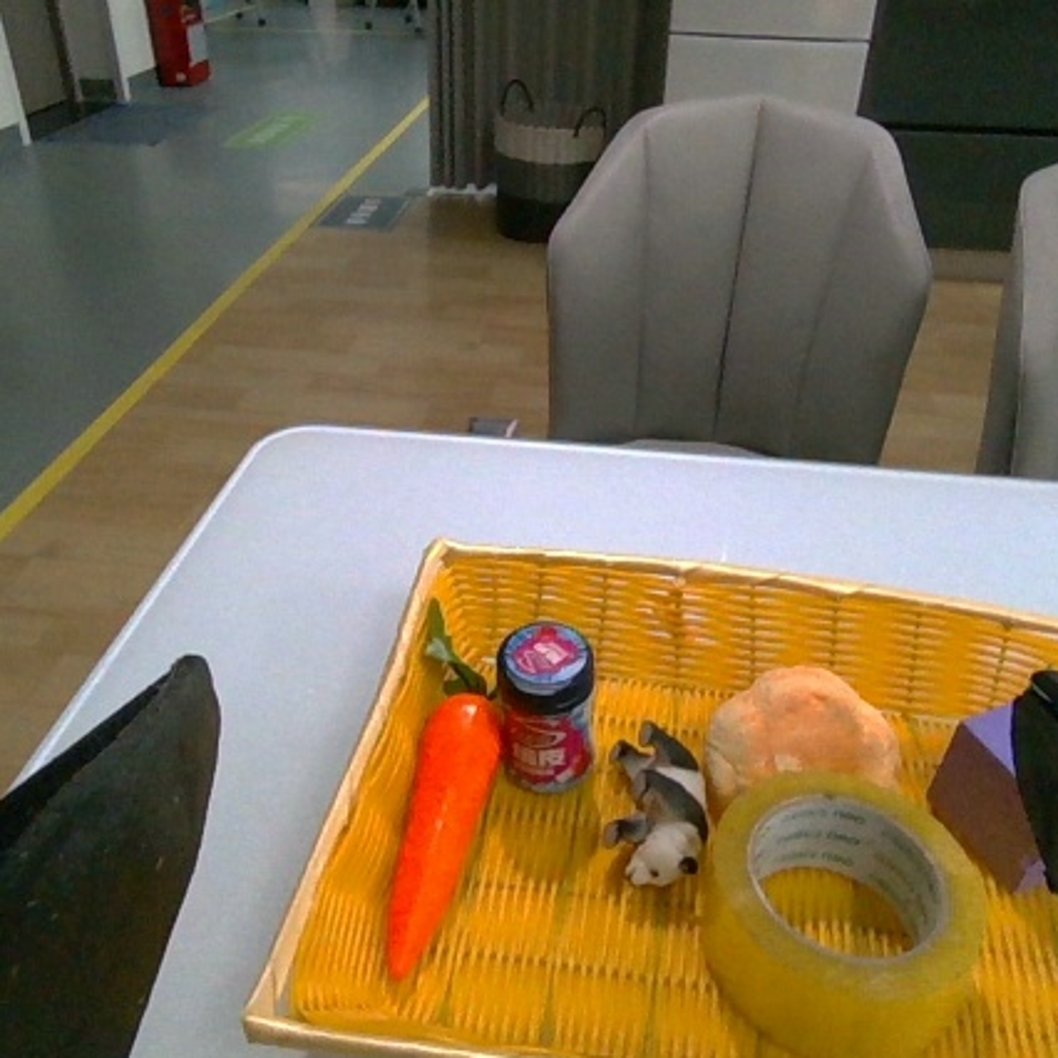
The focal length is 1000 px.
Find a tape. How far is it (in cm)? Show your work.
Position in the image: (828, 1004)
Edges: (706, 901), (982, 938)
Apparent span = sqrt((982 - 706)^2 + (938 - 901)^2) = 278 px
Real span ≈ 10.5 cm
Depth = focal length * real span / apparent span = 1000 * 10.5 / 278 = 37.8 cm
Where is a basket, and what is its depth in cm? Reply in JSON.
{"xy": [557, 967], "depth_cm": 41.9}
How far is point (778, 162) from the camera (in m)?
1.010
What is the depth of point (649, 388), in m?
1.122
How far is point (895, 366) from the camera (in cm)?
101.0
